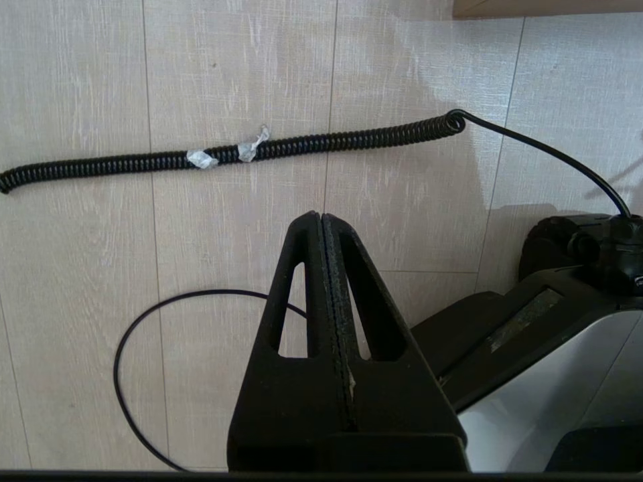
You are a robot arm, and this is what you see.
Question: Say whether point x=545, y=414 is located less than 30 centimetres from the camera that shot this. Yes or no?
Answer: no

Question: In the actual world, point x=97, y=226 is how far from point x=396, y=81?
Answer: 38.3 centimetres or so.

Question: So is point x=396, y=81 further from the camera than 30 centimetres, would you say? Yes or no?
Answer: yes

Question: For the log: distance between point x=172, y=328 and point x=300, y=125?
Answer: They're about 30.6 centimetres apart.

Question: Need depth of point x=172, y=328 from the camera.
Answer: About 55.4 centimetres from the camera.

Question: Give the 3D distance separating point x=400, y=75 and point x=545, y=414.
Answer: Roughly 35.8 centimetres.

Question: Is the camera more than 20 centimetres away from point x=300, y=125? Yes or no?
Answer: yes

